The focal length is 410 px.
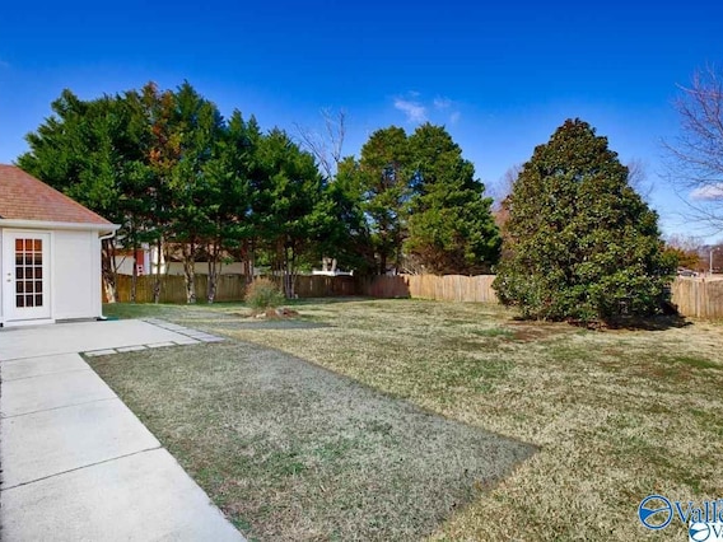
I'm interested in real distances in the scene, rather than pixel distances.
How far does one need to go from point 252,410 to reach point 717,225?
1130cm

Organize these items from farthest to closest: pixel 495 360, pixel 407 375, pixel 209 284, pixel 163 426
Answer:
1. pixel 209 284
2. pixel 495 360
3. pixel 407 375
4. pixel 163 426

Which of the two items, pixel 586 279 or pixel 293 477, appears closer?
pixel 293 477

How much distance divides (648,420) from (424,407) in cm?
189

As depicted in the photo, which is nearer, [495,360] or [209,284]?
[495,360]

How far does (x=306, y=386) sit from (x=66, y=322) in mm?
7368

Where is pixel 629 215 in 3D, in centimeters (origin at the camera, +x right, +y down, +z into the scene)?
(649, -134, 981)

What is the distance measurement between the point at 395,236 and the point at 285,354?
16662mm

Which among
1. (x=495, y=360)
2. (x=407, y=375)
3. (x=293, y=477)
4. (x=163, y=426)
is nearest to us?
(x=293, y=477)

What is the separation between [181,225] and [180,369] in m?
11.7

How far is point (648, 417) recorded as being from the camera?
351cm

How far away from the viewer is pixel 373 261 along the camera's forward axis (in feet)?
73.8

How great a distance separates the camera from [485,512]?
207 centimetres

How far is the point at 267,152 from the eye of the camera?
55.9 ft

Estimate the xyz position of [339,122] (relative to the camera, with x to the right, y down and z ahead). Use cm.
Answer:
(-134, -890, 2433)

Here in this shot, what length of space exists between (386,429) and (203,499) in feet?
4.68

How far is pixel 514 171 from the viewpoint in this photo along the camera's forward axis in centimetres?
2606

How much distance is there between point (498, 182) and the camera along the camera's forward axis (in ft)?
93.2

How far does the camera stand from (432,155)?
20754mm

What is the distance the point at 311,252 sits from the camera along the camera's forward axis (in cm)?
2062

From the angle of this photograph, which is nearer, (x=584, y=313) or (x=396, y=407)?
(x=396, y=407)

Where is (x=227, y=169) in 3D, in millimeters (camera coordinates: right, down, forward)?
(-5148, -3879, 15553)

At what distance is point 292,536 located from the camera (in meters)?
1.86
